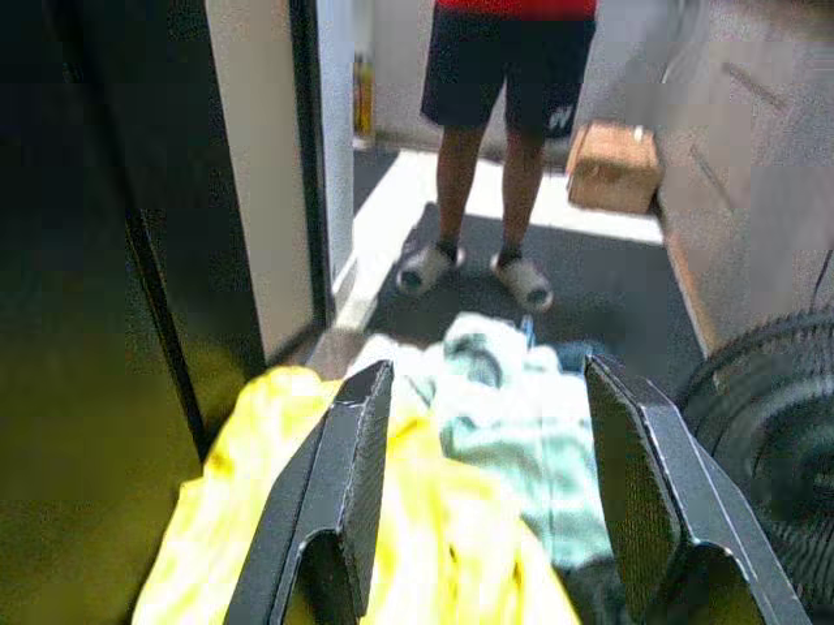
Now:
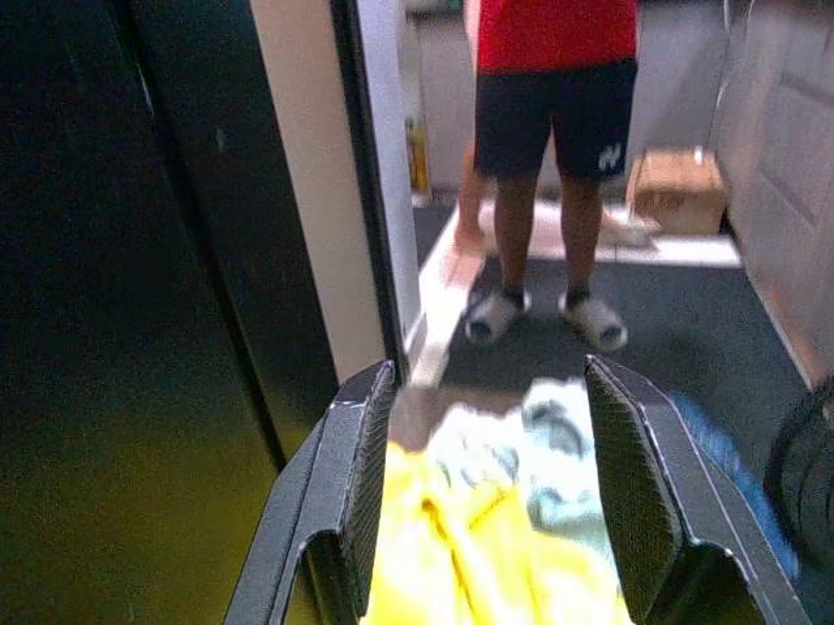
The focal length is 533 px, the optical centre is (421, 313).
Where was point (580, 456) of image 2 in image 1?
[498, 386]
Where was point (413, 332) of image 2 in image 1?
[343, 276]
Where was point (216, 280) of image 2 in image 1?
[119, 158]
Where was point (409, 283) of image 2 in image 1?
[343, 226]
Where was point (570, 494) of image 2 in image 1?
[484, 421]
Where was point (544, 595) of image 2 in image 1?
[448, 517]
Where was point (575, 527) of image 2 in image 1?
[486, 455]
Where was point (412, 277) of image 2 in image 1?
[346, 221]
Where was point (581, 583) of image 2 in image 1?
[486, 508]
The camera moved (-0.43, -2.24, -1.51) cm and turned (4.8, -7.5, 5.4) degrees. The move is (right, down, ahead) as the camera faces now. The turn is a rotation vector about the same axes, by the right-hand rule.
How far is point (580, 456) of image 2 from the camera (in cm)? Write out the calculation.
Same point in image 1: (498, 386)
Lens distortion: small
Without the rotation = (498, 386) rotated by (-4.8, 7.5, -5.4) degrees = (582, 424)
Shift in y = 424 − 456 = -32 px
Pixels from centre = 424 − 313 = 111 px
Depth = (focal length × move down − pixels from centre × move ahead) ÷ shift = (533 × (-2.24) − 111 × (-1.51)) ÷ (-32) = (-1193.92 − (-167.61)) ÷ (-32) = -1026.31 ÷ (-32) = 32.1 cm
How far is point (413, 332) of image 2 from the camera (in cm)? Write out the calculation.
Same point in image 1: (343, 276)
Lens distortion: small
Without the rotation = (343, 276) rotated by (-4.8, 7.5, -5.4) degrees = (412, 325)
Shift in y = 325 − 332 = -7 px, too small to triangulate
Depth by eye ≈ 137.3 cm
